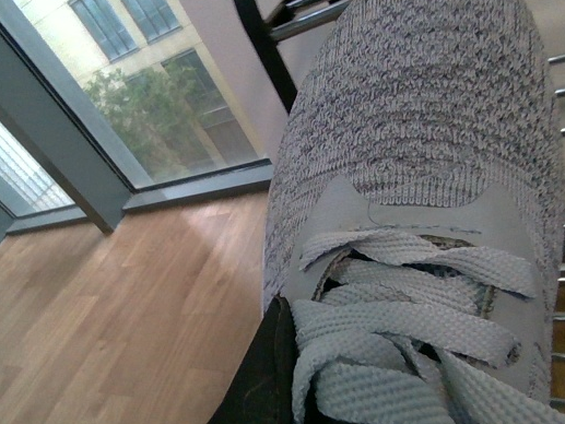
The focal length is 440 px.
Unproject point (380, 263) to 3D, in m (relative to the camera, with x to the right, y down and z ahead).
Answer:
(0.019, 0.010, 0.084)

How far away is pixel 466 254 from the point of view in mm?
81

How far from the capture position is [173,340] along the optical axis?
0.929m

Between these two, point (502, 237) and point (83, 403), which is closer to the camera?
point (502, 237)

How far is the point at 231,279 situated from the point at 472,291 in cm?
94.4

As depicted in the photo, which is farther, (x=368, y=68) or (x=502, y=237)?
(x=368, y=68)

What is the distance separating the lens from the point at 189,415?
0.758 m

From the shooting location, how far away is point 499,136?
108 millimetres

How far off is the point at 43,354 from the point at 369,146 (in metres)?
1.268

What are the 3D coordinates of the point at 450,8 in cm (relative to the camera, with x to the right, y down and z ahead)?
(4.8, -5.8, 12.6)

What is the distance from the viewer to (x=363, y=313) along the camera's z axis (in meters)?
0.072

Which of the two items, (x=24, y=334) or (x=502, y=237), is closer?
(x=502, y=237)

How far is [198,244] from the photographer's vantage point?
1.196 meters

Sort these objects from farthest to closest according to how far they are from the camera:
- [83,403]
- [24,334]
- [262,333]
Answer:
[24,334] → [83,403] → [262,333]

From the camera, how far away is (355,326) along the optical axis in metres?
0.071

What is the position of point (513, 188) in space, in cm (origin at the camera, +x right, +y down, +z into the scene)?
(5.3, -0.5, 10.4)

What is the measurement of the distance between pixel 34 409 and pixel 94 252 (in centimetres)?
60.9

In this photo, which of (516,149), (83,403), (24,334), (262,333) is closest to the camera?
(262,333)

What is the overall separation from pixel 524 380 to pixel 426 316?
0.088 feet

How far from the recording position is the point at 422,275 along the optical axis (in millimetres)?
81

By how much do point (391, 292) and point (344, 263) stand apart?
1.1 cm

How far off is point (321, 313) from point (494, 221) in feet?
0.143

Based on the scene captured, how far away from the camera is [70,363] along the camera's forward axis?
40.58 inches
